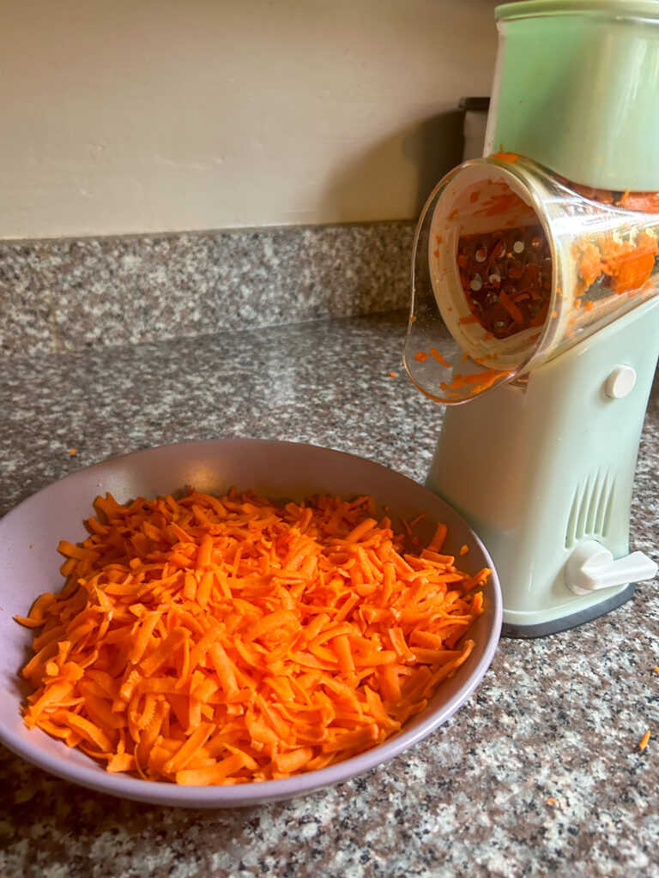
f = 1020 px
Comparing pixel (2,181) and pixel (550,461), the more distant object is pixel (2,181).
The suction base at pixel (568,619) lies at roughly 488 millimetres from the camera.
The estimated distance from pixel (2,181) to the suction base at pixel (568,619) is 460 millimetres.
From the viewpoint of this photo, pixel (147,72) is 699 millimetres away.
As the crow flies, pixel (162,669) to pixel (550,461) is 188 millimetres.
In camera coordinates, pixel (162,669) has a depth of 402 millimetres.
